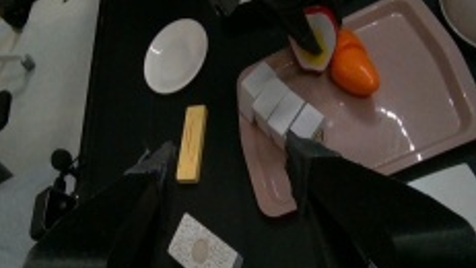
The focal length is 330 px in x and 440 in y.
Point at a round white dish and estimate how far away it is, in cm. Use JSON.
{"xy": [172, 56], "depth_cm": 52.1}
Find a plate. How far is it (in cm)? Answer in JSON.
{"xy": [404, 110], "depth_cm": 34.4}
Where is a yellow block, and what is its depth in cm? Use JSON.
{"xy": [190, 141], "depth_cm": 43.1}
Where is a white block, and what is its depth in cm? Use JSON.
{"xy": [207, 254], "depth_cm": 34.7}
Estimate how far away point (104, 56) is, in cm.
59.5
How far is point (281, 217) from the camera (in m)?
0.35
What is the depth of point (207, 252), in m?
0.35
